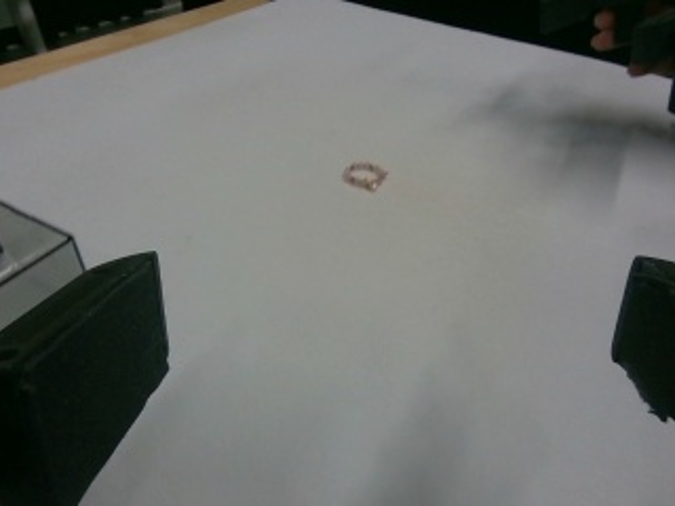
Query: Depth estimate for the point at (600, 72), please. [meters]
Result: About 0.490 m.
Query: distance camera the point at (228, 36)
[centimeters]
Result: Approximately 49.0 cm.
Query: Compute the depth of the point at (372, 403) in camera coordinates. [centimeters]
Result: 18.7 cm from the camera.
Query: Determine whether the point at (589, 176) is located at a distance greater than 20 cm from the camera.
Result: Yep
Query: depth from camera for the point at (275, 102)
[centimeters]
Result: About 38.4 cm from the camera.
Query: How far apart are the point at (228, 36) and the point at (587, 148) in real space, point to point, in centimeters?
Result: approx 37.2 cm
